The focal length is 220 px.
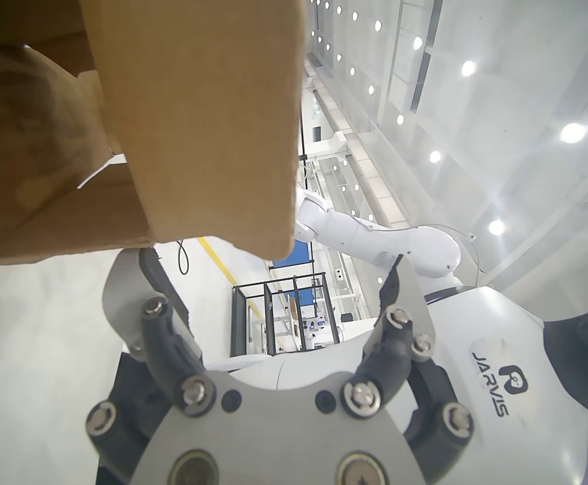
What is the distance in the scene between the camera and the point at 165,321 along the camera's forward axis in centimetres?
7.4

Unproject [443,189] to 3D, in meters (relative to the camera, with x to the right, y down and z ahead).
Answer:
(3.189, -1.119, 4.179)

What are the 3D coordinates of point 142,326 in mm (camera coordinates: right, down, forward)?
(-47, 27, 73)

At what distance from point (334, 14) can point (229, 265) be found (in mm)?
6800

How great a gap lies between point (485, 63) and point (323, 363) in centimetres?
469.5

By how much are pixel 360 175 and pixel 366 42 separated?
293.6cm

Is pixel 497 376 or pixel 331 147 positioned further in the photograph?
pixel 331 147

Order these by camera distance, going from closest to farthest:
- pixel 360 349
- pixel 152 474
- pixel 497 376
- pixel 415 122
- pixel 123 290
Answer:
pixel 152 474
pixel 123 290
pixel 497 376
pixel 360 349
pixel 415 122

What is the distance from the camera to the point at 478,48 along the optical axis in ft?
9.202

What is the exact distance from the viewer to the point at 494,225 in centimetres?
351.8

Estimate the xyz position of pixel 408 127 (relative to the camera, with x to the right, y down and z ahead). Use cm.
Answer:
(268.0, -250.3, 448.2)

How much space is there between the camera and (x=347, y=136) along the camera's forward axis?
5933 mm

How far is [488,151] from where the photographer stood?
3249mm

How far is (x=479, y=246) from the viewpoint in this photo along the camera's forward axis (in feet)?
12.669

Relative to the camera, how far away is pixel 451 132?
3691 mm

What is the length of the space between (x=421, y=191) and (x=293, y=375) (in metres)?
5.298

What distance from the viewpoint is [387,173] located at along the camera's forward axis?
5.315 meters

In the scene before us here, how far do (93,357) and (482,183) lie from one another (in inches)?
195.68

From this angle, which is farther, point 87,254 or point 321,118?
point 321,118

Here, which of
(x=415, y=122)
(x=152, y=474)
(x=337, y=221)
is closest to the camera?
(x=152, y=474)

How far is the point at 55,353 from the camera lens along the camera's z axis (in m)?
0.193

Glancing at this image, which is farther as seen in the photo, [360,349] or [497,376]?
[360,349]

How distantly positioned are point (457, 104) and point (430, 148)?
34.70 inches
